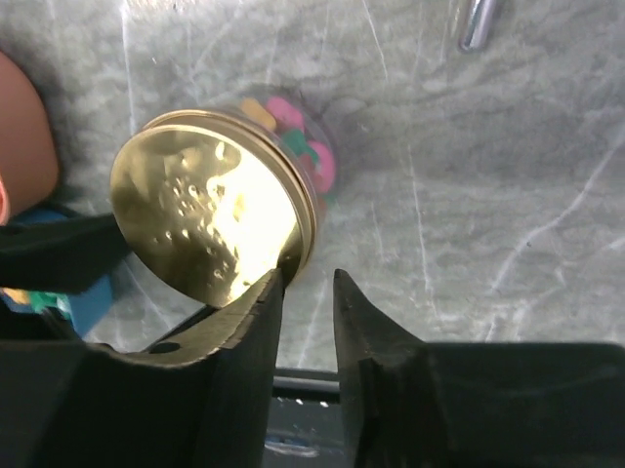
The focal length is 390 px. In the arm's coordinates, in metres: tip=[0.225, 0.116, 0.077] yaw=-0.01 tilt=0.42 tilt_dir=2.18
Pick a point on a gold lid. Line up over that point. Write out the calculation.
Gold lid: at (209, 210)
Spot straight below the gripper: (343, 203)
Error right in the picture ≈ -0.036 m
Error up in the picture ≈ 0.027 m
Picture right, in the arm's axes = (cos(yaw), sin(yaw)) = (cos(-0.01), sin(-0.01)) = (1.000, -0.010)
Picture up, in the arm's axes = (-sin(yaw), cos(yaw)) = (0.010, 1.000)
Move = error right · picture right + error up · picture up = -0.036 · (1.000, -0.010) + 0.027 · (0.010, 1.000) = (-0.036, 0.027) m
New position = tip + move = (0.225, 0.116) + (-0.036, 0.027) = (0.189, 0.143) m
Length of the move = √((-0.036)² + 0.027²) = 0.045 m
Lined up before moving (within 0.02 m)? 0.045 ≥ 0.02, so no
